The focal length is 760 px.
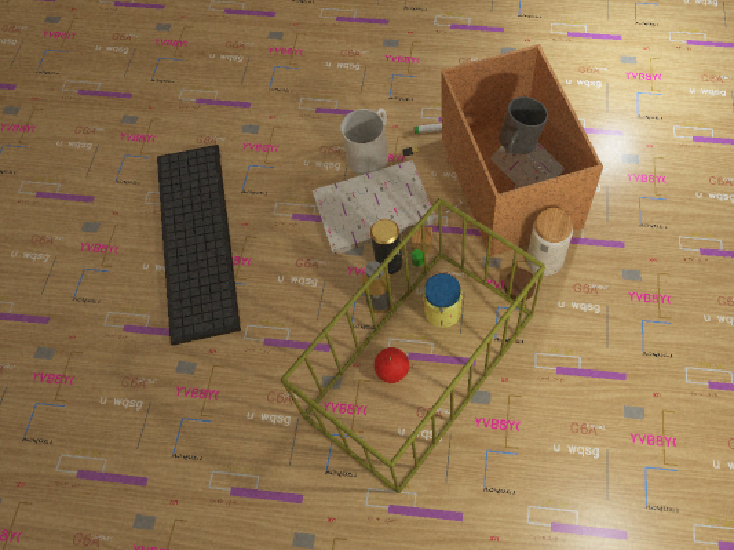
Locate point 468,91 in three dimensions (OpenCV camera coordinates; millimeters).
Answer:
(204, -365, 1494)

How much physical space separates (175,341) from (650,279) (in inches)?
35.82

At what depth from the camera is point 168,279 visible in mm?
1517

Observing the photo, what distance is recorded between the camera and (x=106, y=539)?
1.327 metres

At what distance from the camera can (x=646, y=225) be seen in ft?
4.875

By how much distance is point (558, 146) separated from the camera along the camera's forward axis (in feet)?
4.862

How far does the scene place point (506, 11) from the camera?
1766 millimetres

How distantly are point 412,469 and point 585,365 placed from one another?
1.203 ft

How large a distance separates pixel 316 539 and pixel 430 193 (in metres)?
0.699

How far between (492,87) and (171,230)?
27.75 inches

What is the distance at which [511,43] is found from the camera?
172.2cm

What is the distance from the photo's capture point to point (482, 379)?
137.1cm

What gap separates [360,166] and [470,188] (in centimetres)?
23.9

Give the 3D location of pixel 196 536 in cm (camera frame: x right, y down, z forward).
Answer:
(-28.1, 43.5, 131.4)

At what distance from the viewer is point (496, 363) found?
1.383 meters

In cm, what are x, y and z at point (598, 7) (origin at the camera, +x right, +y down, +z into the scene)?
(54.9, -63.4, 174.8)

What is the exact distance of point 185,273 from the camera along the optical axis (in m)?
1.516

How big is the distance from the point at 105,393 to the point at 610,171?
107.8 cm
